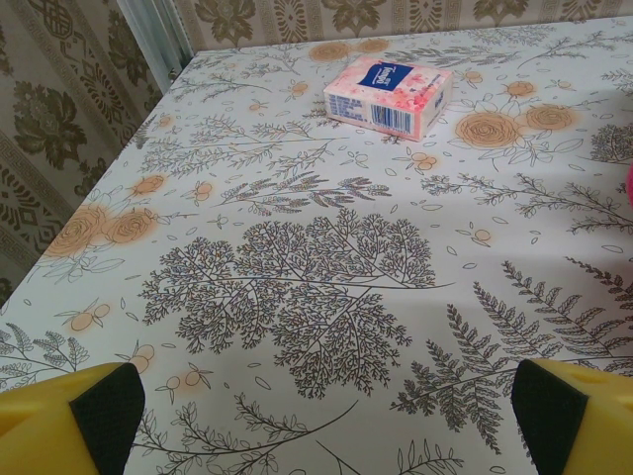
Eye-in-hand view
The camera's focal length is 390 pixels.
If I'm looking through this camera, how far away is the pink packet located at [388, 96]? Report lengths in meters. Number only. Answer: 0.250
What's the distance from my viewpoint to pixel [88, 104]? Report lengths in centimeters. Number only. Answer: 35.4
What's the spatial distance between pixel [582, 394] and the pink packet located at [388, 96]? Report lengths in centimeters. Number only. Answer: 21.6
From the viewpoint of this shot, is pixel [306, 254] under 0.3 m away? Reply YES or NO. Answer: YES
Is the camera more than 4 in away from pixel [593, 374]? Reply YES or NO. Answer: NO
